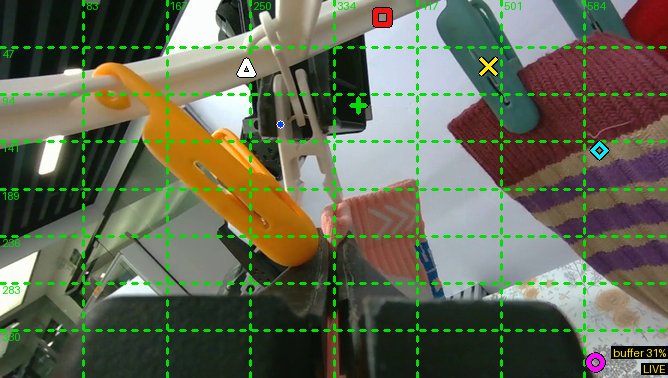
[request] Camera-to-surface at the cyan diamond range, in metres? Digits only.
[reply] 0.125
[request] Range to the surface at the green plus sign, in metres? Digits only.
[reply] 0.196
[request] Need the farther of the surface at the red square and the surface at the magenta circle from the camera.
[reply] surface at the magenta circle
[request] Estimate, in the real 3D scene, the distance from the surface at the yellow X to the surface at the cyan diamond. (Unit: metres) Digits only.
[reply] 0.052
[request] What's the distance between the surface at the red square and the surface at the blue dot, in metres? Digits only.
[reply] 0.061
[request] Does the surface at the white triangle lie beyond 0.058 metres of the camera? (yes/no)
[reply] Yes.
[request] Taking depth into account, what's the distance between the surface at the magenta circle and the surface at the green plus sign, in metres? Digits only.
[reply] 0.491
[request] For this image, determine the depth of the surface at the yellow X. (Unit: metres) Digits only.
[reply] 0.129
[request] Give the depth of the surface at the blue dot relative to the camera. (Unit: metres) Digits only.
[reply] 0.134
